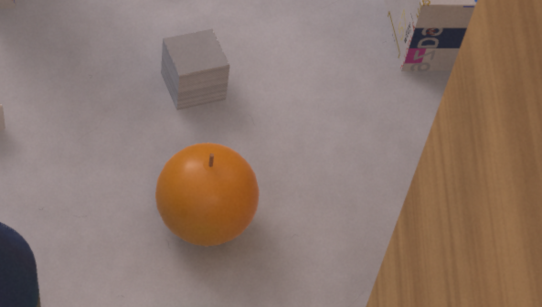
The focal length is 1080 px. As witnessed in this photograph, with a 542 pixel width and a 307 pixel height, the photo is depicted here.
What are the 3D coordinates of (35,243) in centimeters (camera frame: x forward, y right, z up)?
(66.4, -14.6, -5.6)

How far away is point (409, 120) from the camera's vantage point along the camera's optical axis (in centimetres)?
76.3

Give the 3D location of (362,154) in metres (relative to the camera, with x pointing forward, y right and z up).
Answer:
(0.738, 0.062, -0.001)

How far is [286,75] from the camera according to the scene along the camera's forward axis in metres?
0.776

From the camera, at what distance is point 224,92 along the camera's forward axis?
0.747m

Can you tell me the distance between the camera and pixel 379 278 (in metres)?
0.475

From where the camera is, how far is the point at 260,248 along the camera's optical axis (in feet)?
2.236

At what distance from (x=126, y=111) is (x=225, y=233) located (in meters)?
0.139

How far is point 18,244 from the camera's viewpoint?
499mm

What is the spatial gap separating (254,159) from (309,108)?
62 mm

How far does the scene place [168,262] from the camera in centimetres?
66.7

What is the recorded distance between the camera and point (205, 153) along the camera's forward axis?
65.0 centimetres
